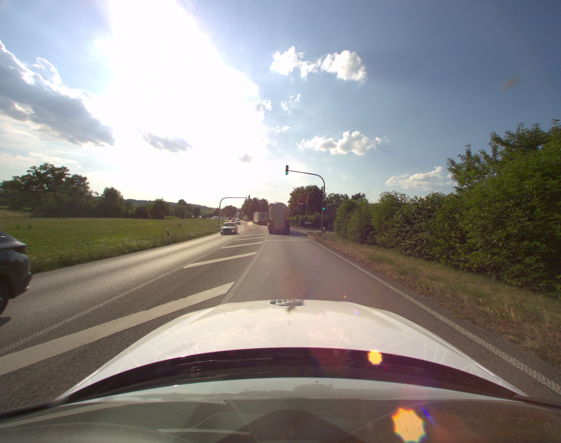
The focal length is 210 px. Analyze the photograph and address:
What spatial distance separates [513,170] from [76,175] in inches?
3209

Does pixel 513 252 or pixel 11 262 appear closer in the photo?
pixel 11 262

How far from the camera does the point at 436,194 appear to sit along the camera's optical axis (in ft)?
30.3

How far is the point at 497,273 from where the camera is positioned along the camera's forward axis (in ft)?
18.0

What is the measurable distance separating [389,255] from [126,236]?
16.4 meters

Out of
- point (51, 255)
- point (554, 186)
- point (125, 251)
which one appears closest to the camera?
point (51, 255)

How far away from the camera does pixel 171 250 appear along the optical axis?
11.5 m

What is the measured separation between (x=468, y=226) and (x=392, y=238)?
5151mm

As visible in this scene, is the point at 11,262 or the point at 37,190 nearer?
the point at 11,262

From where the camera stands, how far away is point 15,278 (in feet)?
11.2

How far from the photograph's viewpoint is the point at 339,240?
16107 millimetres

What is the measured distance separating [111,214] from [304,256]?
7291cm

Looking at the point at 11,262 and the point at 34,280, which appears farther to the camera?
the point at 34,280

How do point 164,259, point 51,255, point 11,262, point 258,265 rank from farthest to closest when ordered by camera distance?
1. point 164,259
2. point 258,265
3. point 51,255
4. point 11,262

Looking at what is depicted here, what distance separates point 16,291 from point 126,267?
3849mm

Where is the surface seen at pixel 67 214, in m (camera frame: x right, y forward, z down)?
(-51.66, 49.95, -1.31)

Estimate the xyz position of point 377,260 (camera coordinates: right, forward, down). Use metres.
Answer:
(3.40, 7.68, 1.44)

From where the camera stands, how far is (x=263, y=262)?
8.00 meters

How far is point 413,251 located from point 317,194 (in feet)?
129

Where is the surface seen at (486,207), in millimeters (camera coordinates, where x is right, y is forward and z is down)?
(5053, 5257, -309)

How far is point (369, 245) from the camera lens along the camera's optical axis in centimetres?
1298

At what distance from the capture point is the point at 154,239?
1333 cm

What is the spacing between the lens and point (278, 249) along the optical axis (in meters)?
11.3
